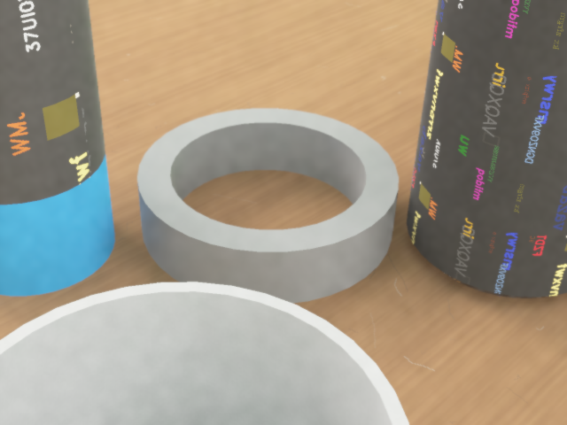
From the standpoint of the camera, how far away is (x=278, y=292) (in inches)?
11.48

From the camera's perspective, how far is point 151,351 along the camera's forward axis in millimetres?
179

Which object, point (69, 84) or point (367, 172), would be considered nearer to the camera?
point (69, 84)

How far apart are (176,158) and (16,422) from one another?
177 millimetres

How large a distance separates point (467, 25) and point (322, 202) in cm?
11.5

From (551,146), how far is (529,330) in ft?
0.226

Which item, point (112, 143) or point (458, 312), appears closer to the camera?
point (458, 312)

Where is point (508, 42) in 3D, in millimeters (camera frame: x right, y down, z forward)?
(66, -50, 245)

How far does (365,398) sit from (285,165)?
0.215 m

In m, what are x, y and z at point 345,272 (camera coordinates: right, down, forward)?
(0.022, 0.022, 0.297)

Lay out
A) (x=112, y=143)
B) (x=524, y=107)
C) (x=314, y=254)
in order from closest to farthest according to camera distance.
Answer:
1. (x=524, y=107)
2. (x=314, y=254)
3. (x=112, y=143)

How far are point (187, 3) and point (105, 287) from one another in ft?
0.889

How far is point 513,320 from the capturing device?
0.292 meters

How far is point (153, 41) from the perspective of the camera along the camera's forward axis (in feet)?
1.548

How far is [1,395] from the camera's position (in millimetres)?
159

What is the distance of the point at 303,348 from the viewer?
0.170 meters

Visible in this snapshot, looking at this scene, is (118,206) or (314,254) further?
(118,206)

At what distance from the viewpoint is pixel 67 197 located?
0.919 feet

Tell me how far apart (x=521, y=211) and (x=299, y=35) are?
24.5 cm

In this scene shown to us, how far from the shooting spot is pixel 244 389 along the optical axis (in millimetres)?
182

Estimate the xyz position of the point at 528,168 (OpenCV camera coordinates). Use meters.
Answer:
(0.078, -0.014, 0.263)

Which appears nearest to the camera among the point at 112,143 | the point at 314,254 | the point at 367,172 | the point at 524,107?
the point at 524,107

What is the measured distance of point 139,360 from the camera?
179 mm
